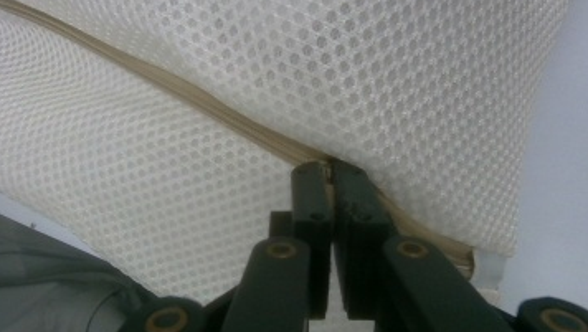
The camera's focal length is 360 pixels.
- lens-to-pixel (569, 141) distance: 6.4 in
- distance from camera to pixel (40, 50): 6.2 in
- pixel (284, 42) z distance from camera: 4.4 in
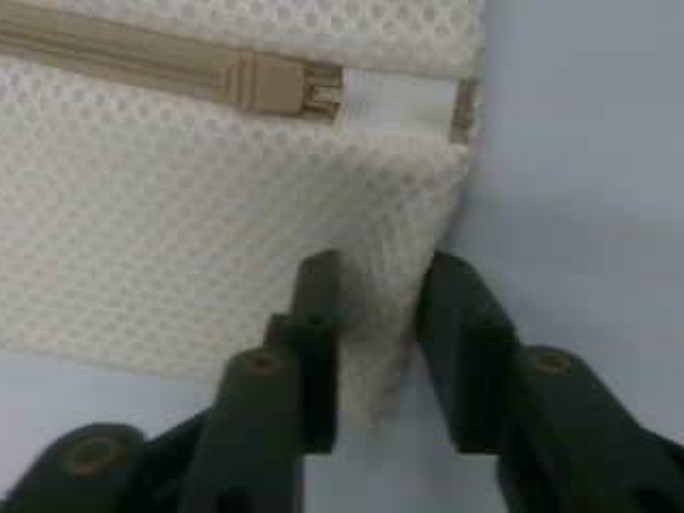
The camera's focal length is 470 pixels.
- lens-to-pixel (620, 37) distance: 4.3 in
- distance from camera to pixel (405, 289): 3.8 in
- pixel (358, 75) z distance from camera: 3.8 in
